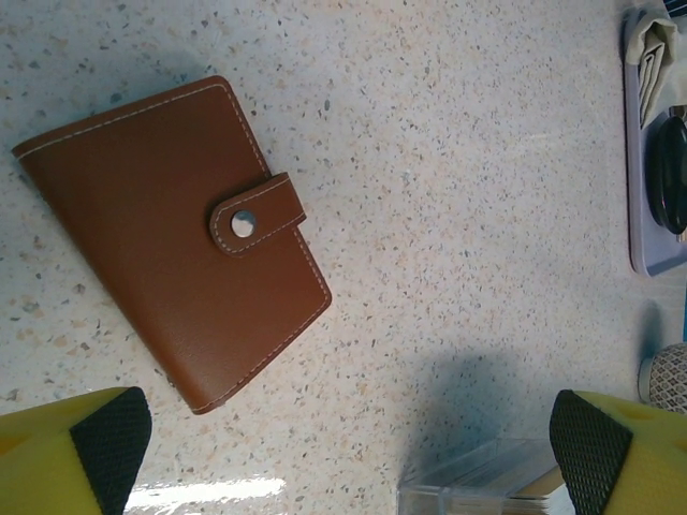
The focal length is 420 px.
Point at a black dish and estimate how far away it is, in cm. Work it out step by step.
Pixel: (667, 171)
Edge pixels: (666, 121), (666, 227)
Size in the image = 227 - 121 = 106 px
Actual size ≈ 13.1 cm
Depth = focal length · actual size / size in the image = 420 · 13.1 / 106 = 51.9 cm
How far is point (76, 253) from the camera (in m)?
0.139
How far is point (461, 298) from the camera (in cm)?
27.4
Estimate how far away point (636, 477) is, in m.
0.067
